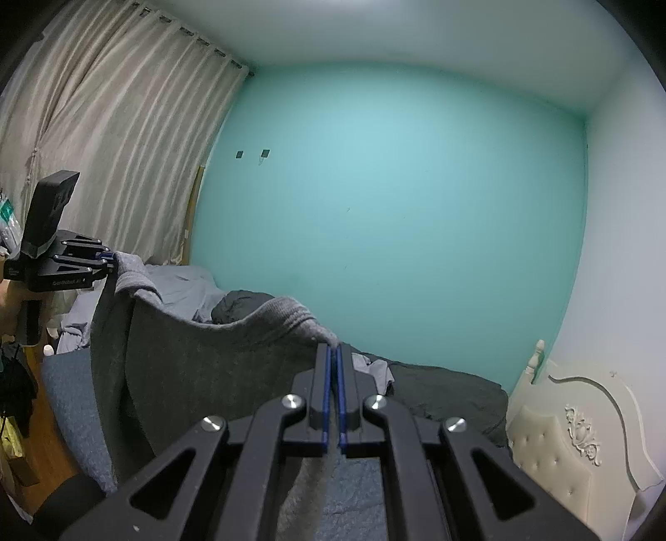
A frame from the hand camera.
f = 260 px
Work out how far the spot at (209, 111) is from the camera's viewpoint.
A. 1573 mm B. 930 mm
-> A.
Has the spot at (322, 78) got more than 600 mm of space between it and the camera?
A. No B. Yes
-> B.
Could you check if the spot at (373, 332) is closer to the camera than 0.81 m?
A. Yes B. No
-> B.
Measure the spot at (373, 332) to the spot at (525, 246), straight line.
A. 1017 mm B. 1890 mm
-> A.
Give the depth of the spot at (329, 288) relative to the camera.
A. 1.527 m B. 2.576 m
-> A.
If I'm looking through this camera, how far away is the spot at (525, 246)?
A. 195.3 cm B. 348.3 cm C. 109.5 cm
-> C.
